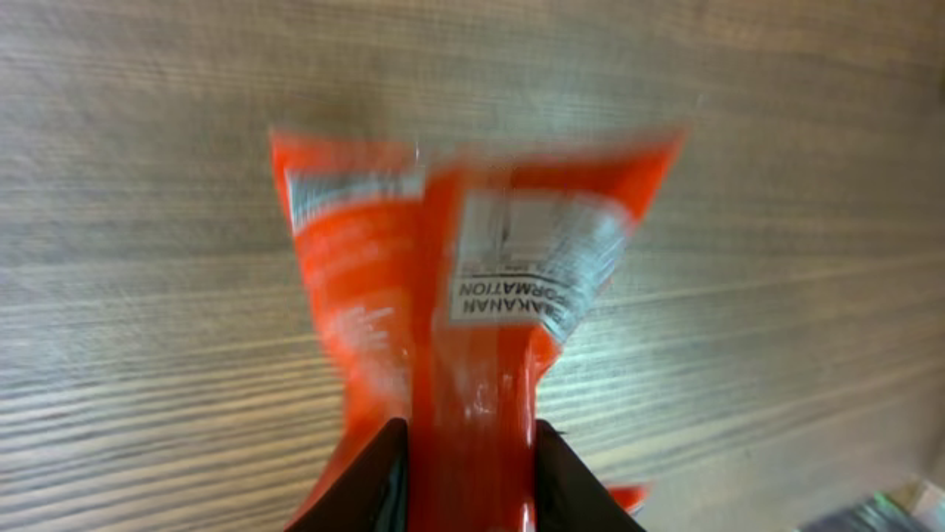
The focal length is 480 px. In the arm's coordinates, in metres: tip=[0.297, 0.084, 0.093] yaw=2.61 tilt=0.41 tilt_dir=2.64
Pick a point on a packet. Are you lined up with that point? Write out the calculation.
Packet: pixel (458, 319)
Spot straight below the gripper: (467, 440)
Gap right in the picture ≈ 0.001 m
Gap up in the picture ≈ 0.022 m
Picture right, in the arm's axes = (cos(yaw), sin(yaw)) = (cos(2.61), sin(2.61)) = (-0.862, 0.507)
Picture up, in the arm's axes = (-sin(yaw), cos(yaw)) = (-0.507, -0.862)
Move = gap right * picture right + gap up * picture up = 0.001 * (-0.862, 0.507) + 0.022 * (-0.507, -0.862) = (-0.012, -0.018) m
New position = tip + move = (0.297, 0.084) + (-0.012, -0.018) = (0.285, 0.066) m
Length of the move = sqrt((-0.012)^2 + (-0.018)^2) = 0.022 m
Lined up (within 0.02 m)? 0.022 >= 0.02, so no
